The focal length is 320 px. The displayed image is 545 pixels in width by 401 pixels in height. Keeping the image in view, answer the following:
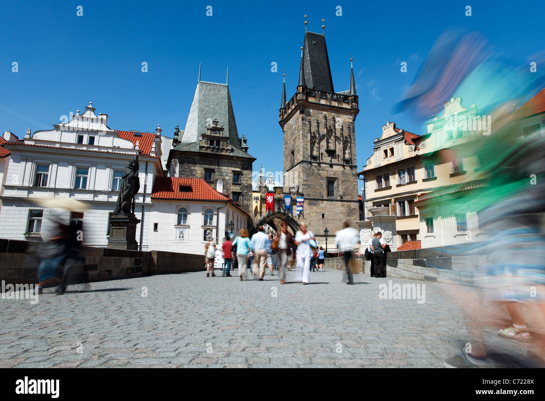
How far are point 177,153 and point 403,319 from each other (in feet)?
110

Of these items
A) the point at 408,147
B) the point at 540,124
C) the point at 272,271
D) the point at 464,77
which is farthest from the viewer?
the point at 408,147

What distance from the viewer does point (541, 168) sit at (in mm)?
2058

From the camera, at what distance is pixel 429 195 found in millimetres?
2974

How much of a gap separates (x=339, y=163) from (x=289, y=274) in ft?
86.2

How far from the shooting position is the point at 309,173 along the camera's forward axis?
37.4 metres

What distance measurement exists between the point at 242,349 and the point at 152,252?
1130cm

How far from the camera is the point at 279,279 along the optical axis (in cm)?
1057

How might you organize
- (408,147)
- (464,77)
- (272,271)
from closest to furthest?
(464,77) < (272,271) < (408,147)

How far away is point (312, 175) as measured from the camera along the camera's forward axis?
3746cm

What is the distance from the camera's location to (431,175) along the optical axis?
18.9 metres

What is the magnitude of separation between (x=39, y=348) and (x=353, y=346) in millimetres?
2489

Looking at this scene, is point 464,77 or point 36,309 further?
point 36,309

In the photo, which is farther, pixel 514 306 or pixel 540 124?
pixel 514 306

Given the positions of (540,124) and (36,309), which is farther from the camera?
(36,309)

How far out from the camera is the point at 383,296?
598 cm

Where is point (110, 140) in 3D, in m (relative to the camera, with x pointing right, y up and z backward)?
(-12.52, 4.62, -24.89)

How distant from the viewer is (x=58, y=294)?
5960 millimetres

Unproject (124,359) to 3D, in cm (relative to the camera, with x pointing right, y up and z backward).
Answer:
(-104, -111, -226)

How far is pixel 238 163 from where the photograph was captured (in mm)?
36303

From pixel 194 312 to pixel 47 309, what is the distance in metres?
2.02

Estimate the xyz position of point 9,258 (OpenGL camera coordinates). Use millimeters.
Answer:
(-4747, -1039, -5828)
